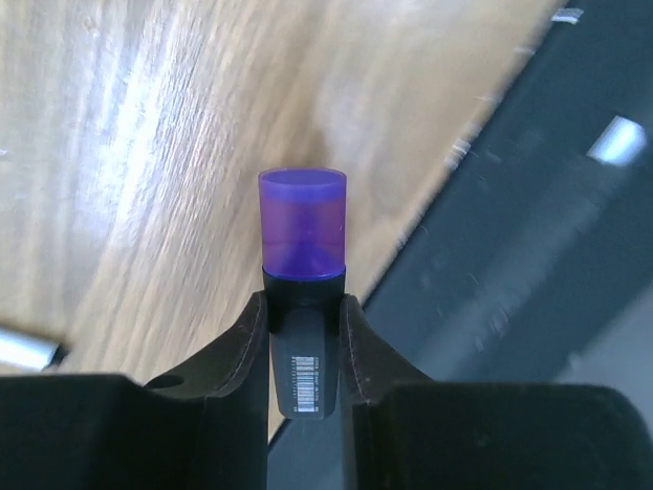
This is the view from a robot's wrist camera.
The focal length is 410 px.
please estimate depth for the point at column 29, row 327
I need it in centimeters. 16.3 centimeters
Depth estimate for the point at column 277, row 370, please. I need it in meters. 0.148 meters
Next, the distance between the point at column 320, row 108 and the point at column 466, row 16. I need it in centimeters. 5.3 centimeters
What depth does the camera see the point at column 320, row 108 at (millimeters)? 136 millimeters
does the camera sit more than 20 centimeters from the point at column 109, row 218 no
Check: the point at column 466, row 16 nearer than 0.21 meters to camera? yes
